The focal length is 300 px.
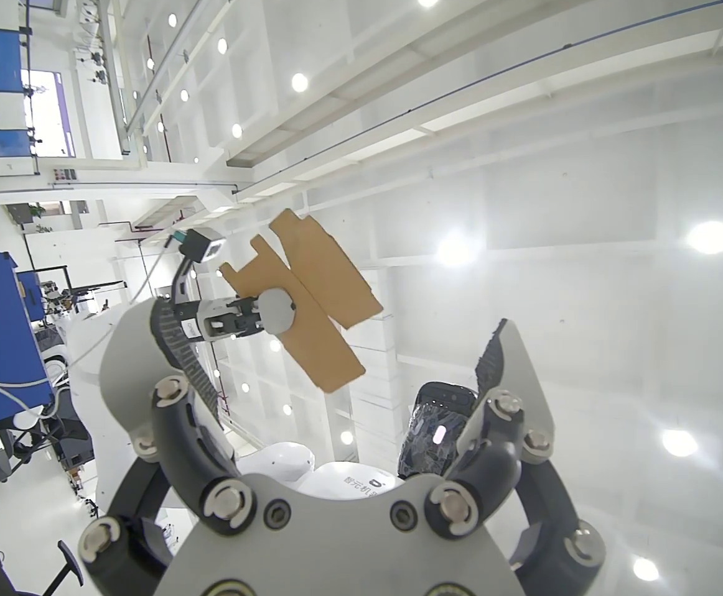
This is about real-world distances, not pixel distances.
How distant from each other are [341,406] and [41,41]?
29.462 feet

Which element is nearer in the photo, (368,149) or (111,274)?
(368,149)

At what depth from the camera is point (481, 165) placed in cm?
473.8

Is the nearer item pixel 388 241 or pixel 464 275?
pixel 464 275

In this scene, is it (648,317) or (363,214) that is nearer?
(648,317)

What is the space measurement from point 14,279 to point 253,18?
530.1 cm

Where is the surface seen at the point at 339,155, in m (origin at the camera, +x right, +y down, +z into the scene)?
(-0.386, -2.494, 5.237)

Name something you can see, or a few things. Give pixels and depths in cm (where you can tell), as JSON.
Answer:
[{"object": "carton", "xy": [318, 284], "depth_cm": 36.7}, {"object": "ceiling lights", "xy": [708, 235]}]

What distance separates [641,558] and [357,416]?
499.4 cm

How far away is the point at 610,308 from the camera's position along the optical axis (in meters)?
4.057

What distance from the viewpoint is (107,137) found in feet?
18.067

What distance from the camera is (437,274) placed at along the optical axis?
210.83 inches

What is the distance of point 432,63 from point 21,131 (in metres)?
6.038

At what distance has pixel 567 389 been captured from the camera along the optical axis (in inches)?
173.57

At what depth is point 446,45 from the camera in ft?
13.324

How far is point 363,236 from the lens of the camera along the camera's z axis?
6065 millimetres

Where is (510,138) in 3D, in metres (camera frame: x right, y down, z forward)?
(2.175, -2.337, 4.469)

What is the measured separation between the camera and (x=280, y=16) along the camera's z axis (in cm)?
416.8
